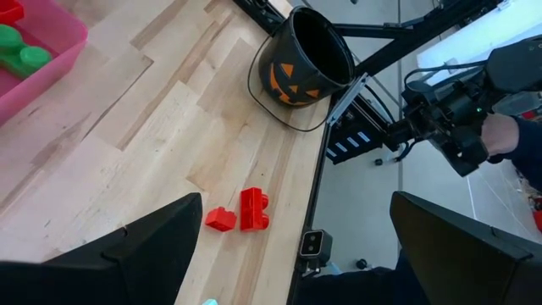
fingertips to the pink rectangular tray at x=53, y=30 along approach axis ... 257 millimeters
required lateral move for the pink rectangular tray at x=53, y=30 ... Left
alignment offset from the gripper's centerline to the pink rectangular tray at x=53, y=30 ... 273 millimeters to the left and 84 millimeters up
